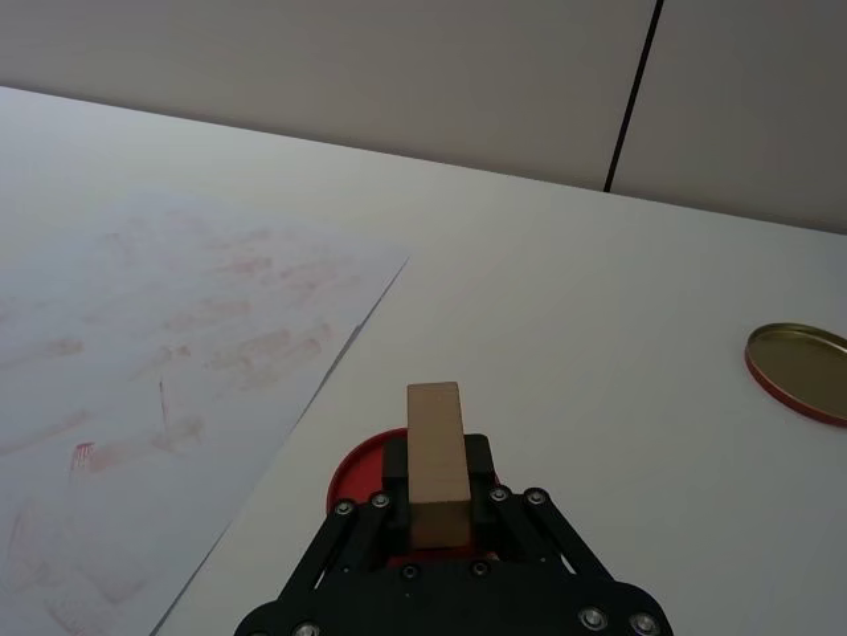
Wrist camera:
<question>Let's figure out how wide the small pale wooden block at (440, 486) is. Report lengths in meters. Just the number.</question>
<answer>0.018</answer>
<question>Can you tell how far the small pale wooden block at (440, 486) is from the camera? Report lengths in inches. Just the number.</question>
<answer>6.0</answer>
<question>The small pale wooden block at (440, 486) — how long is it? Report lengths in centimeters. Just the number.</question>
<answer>5.2</answer>
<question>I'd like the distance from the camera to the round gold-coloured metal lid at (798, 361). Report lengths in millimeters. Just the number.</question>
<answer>269</answer>
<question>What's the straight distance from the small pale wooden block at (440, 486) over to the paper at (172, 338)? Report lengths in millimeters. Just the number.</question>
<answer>179</answer>
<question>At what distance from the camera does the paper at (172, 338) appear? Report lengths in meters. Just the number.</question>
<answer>0.266</answer>
